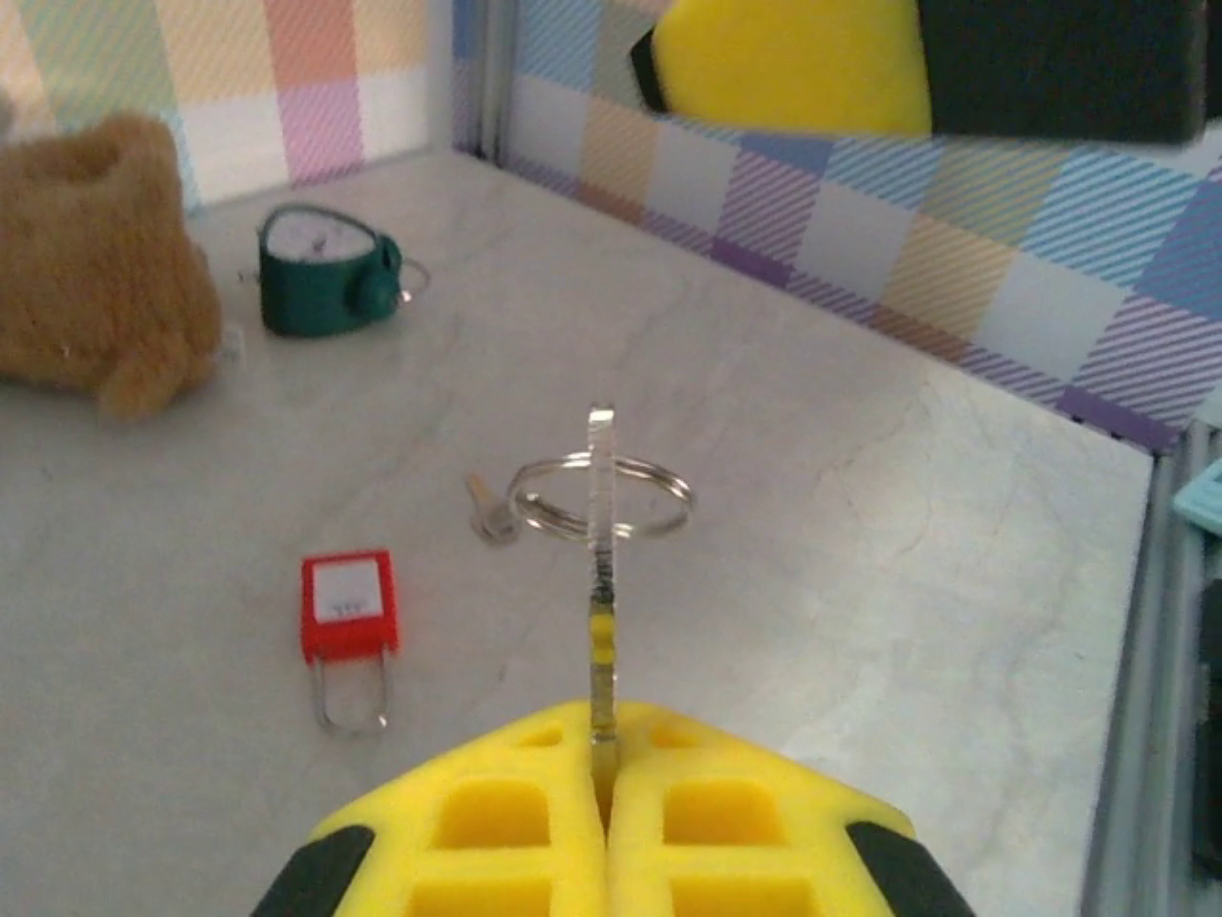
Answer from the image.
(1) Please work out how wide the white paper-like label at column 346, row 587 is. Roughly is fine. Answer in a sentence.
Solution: The breadth of the white paper-like label at column 346, row 587 is about 3 centimetres.
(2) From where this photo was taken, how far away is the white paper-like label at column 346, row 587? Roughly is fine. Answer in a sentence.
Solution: The depth of the white paper-like label at column 346, row 587 is 32 centimetres.
